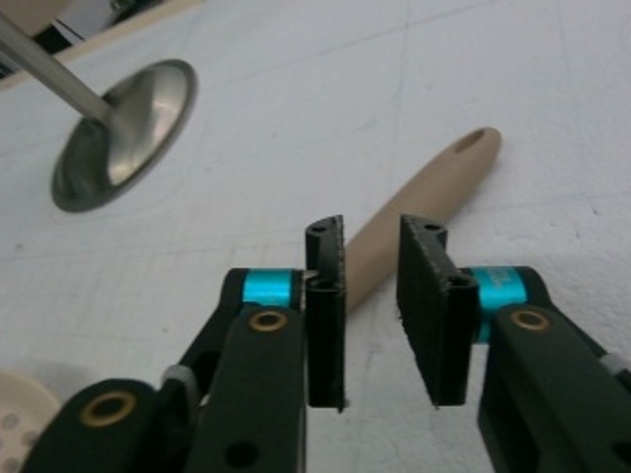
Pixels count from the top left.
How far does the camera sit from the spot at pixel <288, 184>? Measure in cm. 21.8 cm
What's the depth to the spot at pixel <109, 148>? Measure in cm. 31.3 cm
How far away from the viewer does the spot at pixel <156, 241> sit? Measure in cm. 24.7 cm
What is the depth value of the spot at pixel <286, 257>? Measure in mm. 196 mm
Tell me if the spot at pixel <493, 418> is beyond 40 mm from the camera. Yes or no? yes
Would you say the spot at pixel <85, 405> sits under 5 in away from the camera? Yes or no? yes
